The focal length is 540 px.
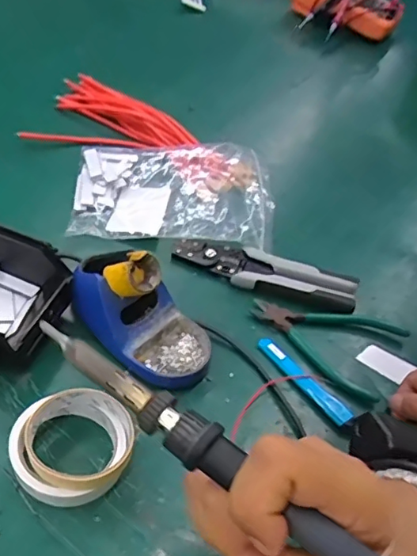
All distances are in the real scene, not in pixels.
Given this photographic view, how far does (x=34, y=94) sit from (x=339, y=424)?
0.582m

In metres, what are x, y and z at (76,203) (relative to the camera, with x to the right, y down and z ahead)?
(-0.151, -0.081, 0.623)

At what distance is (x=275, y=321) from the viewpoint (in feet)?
1.819

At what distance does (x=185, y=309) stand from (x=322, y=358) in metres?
0.148

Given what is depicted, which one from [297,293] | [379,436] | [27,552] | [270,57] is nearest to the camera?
[379,436]

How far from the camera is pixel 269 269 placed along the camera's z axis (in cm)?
59.5

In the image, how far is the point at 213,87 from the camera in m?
0.835

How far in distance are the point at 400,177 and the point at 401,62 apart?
0.310 meters

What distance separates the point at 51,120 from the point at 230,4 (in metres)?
0.447

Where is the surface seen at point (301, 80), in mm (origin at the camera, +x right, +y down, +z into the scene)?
(135, -286, 904)

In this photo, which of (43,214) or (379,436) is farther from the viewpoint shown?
(43,214)

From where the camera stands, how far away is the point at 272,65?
0.883 meters

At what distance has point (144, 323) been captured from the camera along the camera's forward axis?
498mm

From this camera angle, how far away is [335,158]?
762 millimetres

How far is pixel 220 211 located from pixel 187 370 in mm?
205

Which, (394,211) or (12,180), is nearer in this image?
(12,180)

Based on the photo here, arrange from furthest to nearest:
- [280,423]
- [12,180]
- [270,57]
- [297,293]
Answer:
1. [270,57]
2. [12,180]
3. [297,293]
4. [280,423]

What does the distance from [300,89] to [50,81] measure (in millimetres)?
367

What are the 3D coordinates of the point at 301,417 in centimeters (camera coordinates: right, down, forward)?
(8.4, 12.7, 48.3)

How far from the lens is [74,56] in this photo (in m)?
0.837

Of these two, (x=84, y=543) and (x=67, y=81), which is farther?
(x=67, y=81)

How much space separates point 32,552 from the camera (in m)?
0.362

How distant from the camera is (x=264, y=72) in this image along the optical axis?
0.864 metres
